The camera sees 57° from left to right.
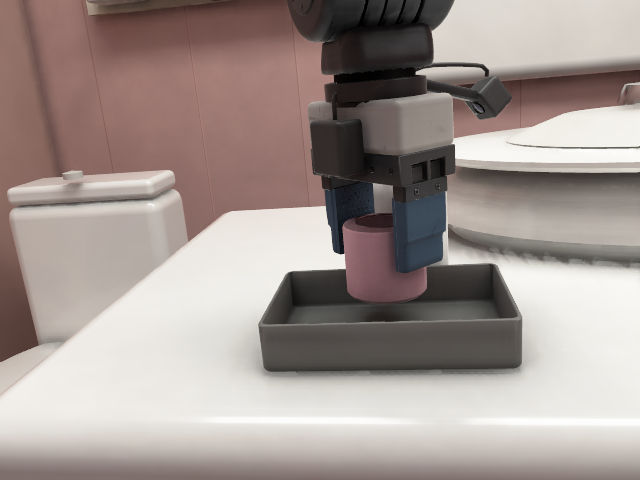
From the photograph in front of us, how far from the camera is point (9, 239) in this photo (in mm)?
1592

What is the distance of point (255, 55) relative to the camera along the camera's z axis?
1641 mm

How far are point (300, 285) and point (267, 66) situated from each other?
4.184 feet

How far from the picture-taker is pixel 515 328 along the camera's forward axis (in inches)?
14.33

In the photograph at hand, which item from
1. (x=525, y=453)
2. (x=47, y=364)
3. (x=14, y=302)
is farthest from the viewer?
(x=14, y=302)

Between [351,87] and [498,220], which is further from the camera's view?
[498,220]

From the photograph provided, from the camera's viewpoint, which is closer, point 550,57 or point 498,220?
point 498,220

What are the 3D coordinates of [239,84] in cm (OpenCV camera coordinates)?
(-22.9, -44.3, 167.0)

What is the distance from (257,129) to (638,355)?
1.43 m

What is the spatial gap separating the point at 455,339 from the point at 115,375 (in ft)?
0.77

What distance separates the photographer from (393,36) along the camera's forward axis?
36.9 cm

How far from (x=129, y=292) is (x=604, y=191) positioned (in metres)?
0.46

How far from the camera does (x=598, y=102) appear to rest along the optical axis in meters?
1.55

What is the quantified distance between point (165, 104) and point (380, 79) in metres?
1.46

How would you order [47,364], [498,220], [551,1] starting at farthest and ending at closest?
[551,1]
[498,220]
[47,364]

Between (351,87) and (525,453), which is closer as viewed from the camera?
(525,453)

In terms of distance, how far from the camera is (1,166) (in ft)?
5.16

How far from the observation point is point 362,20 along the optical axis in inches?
14.31

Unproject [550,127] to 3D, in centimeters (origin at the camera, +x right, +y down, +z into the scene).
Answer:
(24.6, -12.0, 62.7)

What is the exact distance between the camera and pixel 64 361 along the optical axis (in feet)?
1.45

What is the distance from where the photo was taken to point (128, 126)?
1752 mm

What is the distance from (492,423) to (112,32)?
1.67 m

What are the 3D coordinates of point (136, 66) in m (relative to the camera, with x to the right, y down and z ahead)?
(-0.531, -0.502, 1.698)
